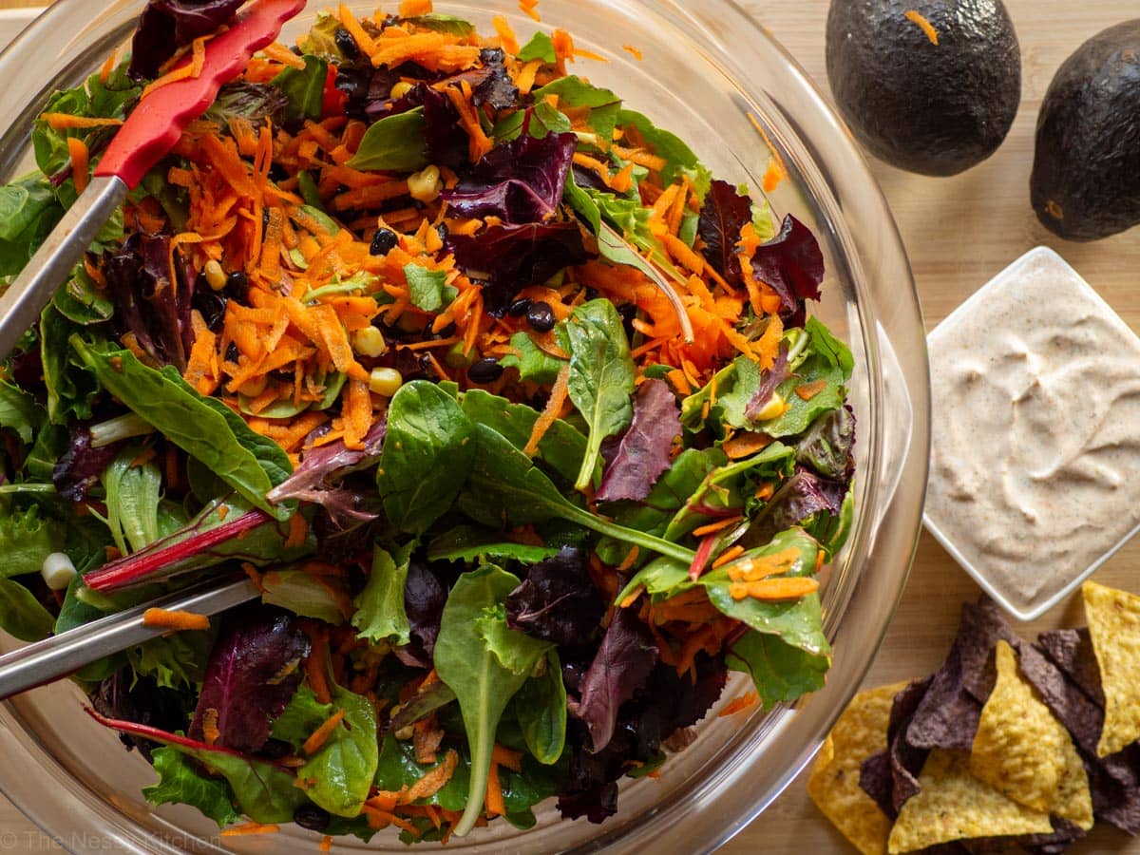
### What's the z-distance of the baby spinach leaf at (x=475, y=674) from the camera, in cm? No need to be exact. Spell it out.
forty-two centimetres

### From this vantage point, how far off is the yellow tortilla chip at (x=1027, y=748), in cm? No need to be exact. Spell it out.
fifty-four centimetres

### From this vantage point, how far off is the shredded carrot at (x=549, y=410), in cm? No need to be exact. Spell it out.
forty-two centimetres

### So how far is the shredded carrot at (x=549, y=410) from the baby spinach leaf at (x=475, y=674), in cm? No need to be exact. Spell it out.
seven centimetres

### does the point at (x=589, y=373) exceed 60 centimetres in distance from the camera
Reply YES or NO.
NO

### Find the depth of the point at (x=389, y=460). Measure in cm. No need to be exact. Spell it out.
forty-one centimetres

